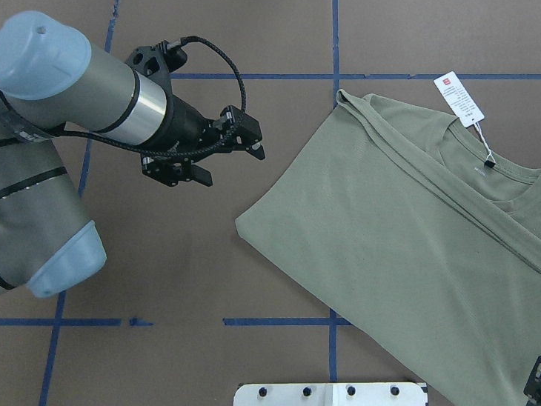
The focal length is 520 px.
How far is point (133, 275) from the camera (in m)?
0.77
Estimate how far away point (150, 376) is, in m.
0.73
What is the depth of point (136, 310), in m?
0.76
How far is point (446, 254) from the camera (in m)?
0.79
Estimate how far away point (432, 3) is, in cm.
95.3
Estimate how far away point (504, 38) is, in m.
0.93
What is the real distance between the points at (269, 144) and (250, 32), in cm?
21.9
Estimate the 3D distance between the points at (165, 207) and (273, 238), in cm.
18.7
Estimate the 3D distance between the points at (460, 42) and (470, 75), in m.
0.07
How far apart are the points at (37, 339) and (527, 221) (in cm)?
74.3
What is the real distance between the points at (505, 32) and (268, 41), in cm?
42.6
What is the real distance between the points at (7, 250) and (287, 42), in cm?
56.4
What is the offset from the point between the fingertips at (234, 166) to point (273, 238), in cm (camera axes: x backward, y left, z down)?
-6.1, -4.5, 11.1
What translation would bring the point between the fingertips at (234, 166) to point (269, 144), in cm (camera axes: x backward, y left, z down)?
-14.3, -2.6, -2.9
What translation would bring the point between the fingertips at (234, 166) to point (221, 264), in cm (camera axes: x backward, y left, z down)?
-7.7, 3.6, 15.3
